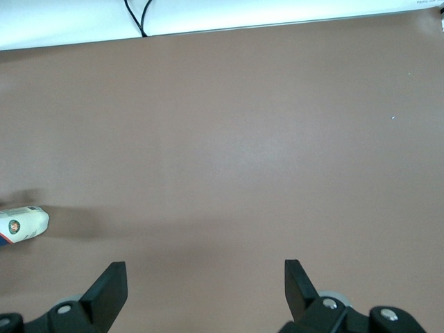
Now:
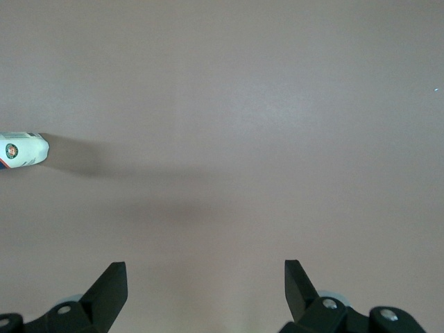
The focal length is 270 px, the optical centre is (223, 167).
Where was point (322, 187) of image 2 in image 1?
[310, 220]
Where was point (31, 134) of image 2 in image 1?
[32, 208]
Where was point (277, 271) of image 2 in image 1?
[281, 311]
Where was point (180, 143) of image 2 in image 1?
[171, 198]
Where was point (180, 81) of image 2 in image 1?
[164, 142]
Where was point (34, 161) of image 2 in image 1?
[35, 233]
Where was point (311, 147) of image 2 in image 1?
[292, 184]
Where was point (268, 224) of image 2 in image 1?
[264, 264]
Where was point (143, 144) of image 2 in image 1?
[136, 203]
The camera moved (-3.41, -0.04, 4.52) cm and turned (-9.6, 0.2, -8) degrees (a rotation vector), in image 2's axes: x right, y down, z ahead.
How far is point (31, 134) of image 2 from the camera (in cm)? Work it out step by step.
Match in image 1: (32, 208)
Lens distortion: small
Corrected for the turn = (32, 208) rotated by (9.6, -0.2, 8) degrees = (30, 136)
Parallax in y = 136 - 134 = 2 px, too small to triangulate
Estimated depth ≈ 58.8 cm
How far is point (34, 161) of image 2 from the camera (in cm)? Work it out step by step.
Match in image 1: (35, 233)
Lens distortion: small
Corrected for the turn = (35, 233) rotated by (9.6, -0.2, 8) degrees = (33, 161)
Parallax in x = 33 - 34 = -1 px, too small to triangulate
Estimated depth ≈ 56.6 cm
